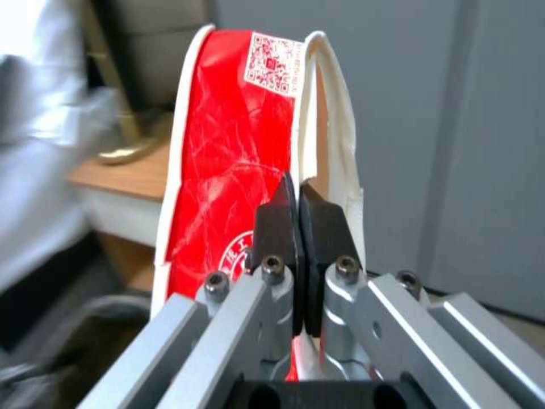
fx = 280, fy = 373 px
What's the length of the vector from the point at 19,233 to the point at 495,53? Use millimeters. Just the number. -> 941
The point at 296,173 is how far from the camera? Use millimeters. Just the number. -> 134
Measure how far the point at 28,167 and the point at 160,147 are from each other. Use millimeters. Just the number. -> 277
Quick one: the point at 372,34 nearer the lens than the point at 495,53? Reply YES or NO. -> NO.
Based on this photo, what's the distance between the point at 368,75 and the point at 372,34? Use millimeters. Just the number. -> 59
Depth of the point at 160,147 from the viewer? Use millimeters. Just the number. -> 747
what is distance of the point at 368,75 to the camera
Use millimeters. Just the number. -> 557
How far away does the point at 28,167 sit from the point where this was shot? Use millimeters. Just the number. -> 587
